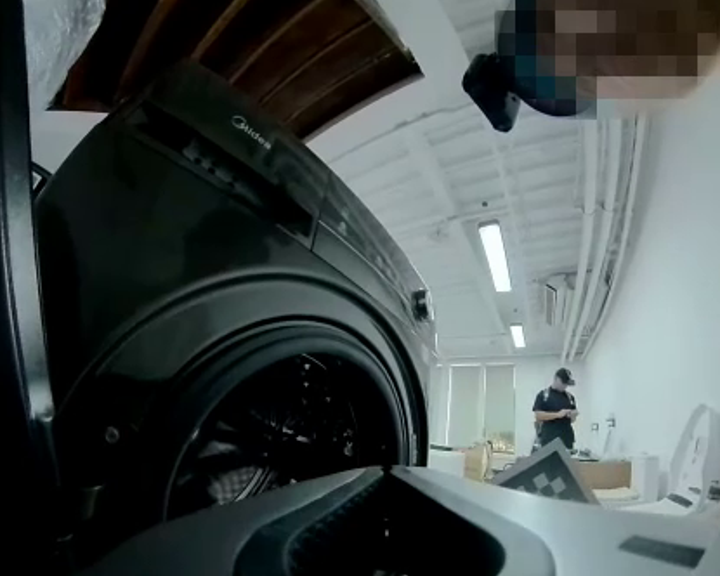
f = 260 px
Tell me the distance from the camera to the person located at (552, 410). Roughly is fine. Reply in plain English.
The depth is 230 centimeters.
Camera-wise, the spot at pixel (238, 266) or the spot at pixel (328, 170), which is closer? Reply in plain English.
The spot at pixel (238, 266), it seems.
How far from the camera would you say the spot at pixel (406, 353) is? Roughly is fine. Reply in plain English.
38 centimeters, roughly.
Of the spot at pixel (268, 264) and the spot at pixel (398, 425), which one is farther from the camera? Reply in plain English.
Probably the spot at pixel (398, 425).
